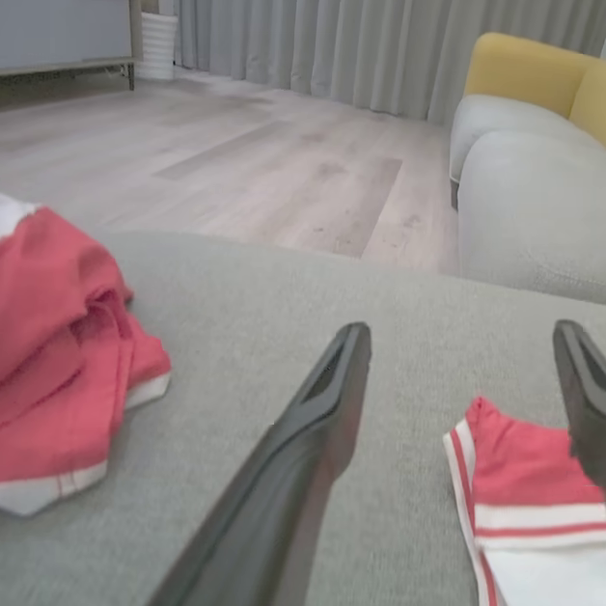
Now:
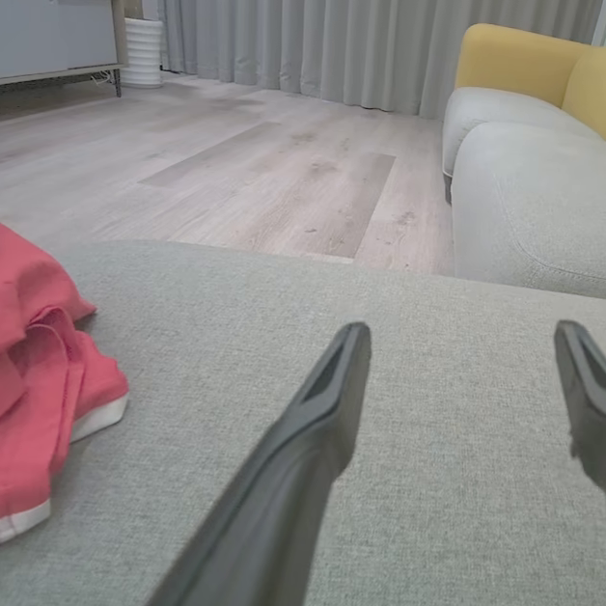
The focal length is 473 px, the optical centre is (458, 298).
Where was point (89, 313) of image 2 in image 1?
[129, 296]
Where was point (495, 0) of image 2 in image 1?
[507, 9]
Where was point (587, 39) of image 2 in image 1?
[596, 51]
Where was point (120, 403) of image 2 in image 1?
[163, 379]
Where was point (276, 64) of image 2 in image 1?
[288, 64]
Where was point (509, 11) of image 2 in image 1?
[520, 20]
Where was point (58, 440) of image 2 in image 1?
[114, 407]
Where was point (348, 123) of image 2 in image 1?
[357, 126]
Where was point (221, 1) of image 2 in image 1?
[236, 0]
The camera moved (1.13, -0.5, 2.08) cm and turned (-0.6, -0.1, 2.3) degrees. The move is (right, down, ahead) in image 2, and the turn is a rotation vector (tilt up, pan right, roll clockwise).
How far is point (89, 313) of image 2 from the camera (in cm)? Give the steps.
In image 1: (129, 296)
Lens distortion: too large to triangulate
Depth ≈ 28.4 cm
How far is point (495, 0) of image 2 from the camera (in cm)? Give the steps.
In image 1: (507, 9)
Lens distortion: small
With the camera's turn undone = (507, 9) rotated by (0.6, 0.1, -2.3) degrees = (496, 0)
Disparity in x = 496 - 495 = 1 px, too small to triangulate
Depth ≈ 317.4 cm
